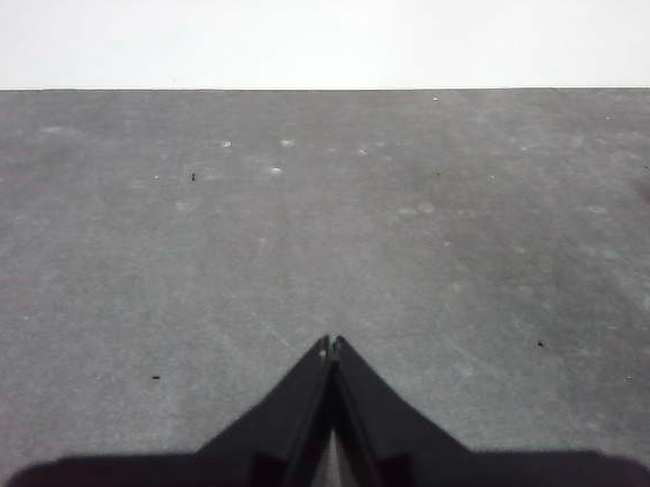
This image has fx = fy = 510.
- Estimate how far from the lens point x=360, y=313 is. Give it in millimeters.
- About 324 mm.
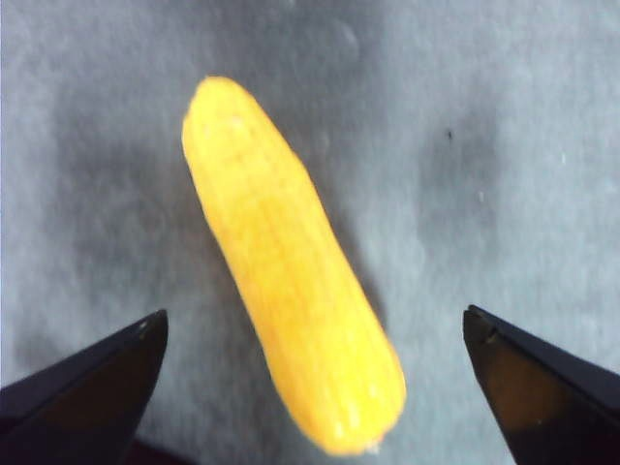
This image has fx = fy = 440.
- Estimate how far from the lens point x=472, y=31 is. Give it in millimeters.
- About 203 mm.
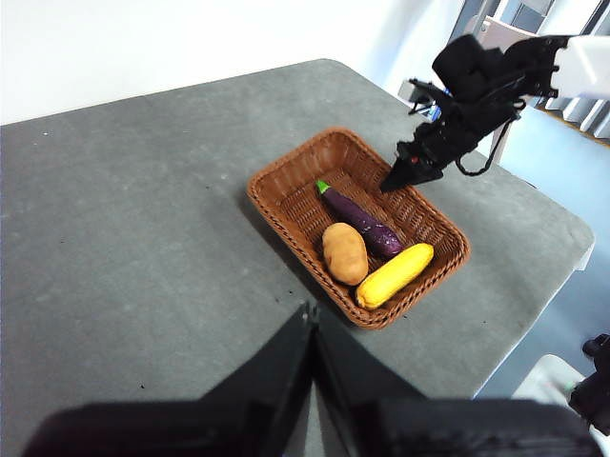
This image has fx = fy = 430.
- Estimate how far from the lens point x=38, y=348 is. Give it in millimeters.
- About 471 mm.
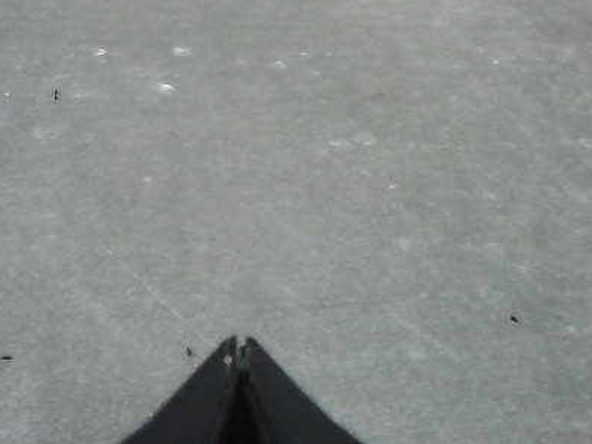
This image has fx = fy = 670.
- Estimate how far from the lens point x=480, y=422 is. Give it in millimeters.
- About 262 mm.
